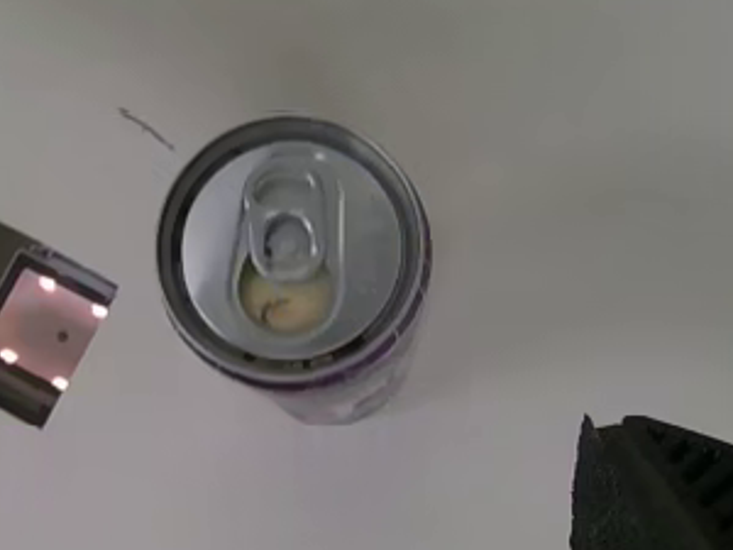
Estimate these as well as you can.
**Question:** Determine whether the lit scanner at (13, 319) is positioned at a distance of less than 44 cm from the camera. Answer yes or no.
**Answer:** yes

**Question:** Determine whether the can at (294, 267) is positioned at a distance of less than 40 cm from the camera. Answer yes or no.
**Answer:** yes

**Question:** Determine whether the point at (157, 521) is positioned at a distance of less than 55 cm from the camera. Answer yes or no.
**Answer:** yes

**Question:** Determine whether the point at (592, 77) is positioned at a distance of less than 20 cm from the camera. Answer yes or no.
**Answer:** no

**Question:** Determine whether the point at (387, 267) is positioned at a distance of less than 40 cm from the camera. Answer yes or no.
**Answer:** yes

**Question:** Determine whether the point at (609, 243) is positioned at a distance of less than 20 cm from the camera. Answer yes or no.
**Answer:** no

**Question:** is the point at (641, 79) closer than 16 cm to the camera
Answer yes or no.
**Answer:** no

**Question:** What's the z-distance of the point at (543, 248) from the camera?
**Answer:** About 34.7 cm from the camera.

